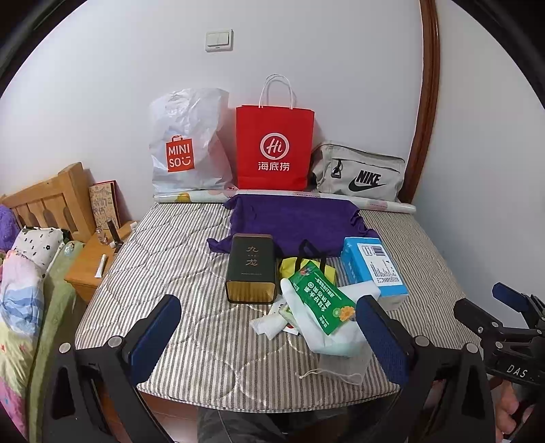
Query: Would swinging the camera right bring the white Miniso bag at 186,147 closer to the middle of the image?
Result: no
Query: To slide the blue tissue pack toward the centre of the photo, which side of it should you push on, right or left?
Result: right
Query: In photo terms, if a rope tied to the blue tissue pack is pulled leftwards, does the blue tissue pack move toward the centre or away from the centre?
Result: toward the centre
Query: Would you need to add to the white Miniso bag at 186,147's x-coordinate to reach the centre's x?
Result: yes
